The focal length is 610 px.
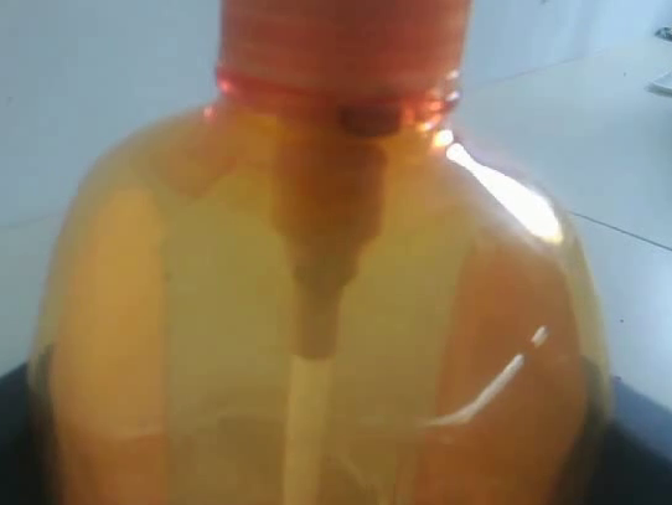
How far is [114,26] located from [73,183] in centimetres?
12.4

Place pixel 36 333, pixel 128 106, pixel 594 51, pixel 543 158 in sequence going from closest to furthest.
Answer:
pixel 36 333, pixel 128 106, pixel 543 158, pixel 594 51

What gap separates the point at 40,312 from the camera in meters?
0.37

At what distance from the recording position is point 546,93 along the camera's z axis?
0.92 metres

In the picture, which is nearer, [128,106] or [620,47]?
[128,106]

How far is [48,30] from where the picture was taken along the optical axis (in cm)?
40.8

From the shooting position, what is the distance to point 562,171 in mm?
653

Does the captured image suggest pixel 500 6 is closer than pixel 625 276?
No

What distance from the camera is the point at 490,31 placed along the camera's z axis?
862mm

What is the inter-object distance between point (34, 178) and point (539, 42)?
83.1cm

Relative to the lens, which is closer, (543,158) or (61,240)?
(61,240)

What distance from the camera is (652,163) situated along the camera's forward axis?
696 mm

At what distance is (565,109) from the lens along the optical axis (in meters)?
0.85

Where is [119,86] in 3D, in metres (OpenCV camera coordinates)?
(-0.169, -0.130, 0.465)

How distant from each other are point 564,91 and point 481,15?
20.2 centimetres

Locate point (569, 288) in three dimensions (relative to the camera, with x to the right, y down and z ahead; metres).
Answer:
(0.170, 0.026, 0.458)

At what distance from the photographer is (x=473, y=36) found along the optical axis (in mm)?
832

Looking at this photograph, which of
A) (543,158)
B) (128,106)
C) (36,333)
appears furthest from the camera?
(543,158)

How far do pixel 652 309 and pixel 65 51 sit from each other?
0.45 meters

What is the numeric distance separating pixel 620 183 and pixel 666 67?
632mm

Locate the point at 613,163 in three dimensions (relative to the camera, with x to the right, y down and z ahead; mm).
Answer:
(306, -99, 686)

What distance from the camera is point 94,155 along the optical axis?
475 millimetres

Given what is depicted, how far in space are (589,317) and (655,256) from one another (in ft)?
0.42
